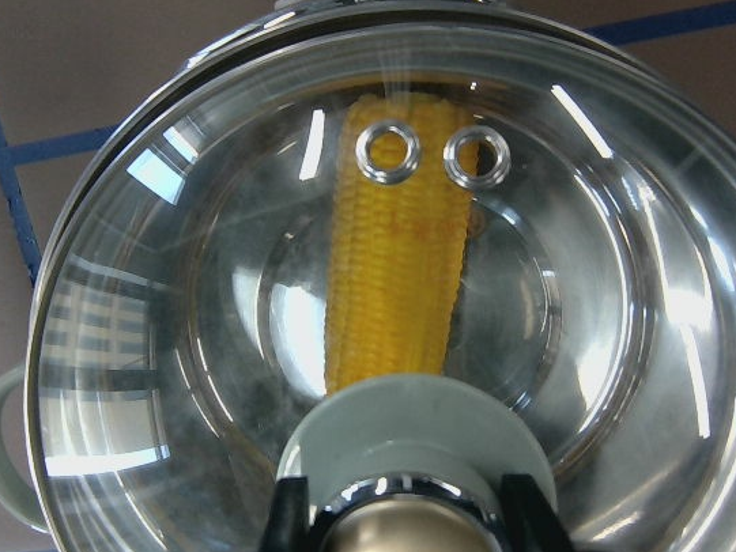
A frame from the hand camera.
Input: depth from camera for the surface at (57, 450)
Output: 8.1 inches
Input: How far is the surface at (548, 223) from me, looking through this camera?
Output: 10.0 inches
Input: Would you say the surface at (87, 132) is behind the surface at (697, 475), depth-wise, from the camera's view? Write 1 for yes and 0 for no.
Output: 1
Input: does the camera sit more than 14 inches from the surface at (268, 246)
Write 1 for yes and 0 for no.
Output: 0
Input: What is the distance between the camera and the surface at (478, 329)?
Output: 11.1 inches
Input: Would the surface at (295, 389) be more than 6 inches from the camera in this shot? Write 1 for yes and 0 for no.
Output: 1
